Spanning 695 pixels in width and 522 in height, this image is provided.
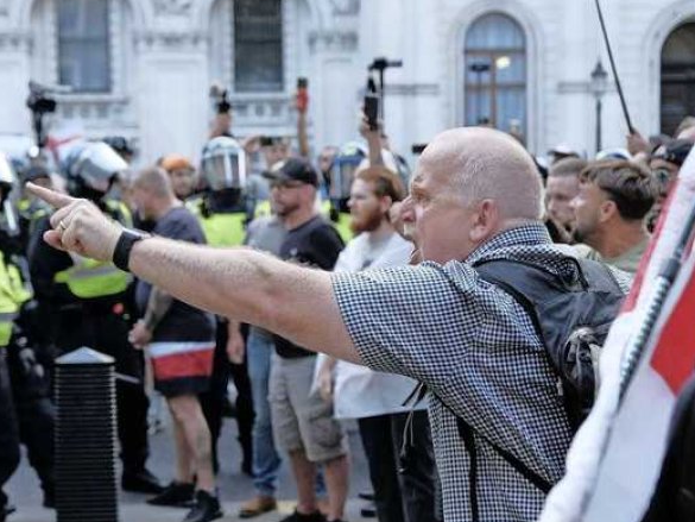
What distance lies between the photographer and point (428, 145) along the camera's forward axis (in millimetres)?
3312

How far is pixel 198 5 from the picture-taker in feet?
107

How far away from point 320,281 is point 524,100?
2963cm

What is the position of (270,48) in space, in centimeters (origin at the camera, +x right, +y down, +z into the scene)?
(-174, -480, 3382)

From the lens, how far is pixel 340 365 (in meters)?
6.92

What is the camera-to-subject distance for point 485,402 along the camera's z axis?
302cm

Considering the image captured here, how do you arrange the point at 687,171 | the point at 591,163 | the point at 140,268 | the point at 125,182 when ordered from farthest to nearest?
the point at 125,182 > the point at 591,163 > the point at 140,268 > the point at 687,171

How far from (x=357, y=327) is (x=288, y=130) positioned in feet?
99.6

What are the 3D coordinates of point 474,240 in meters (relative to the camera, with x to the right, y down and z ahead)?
(0.28, -0.04, 3.25)

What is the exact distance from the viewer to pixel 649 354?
194cm

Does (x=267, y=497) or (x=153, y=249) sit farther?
(x=267, y=497)

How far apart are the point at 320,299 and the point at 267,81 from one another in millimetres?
31292

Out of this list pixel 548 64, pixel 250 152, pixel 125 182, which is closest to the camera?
pixel 125 182

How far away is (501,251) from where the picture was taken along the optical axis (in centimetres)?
320

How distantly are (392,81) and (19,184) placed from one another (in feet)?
59.9

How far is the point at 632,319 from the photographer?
6.56ft

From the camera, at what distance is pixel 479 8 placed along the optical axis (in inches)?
1229

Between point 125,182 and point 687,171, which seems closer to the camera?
point 687,171

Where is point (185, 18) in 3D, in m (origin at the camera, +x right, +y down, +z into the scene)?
(-3.50, -5.25, 32.42)

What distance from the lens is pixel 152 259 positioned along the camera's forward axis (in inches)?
116

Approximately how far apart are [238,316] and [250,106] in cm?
3058

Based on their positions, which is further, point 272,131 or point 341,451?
point 272,131

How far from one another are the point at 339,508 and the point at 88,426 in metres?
1.55
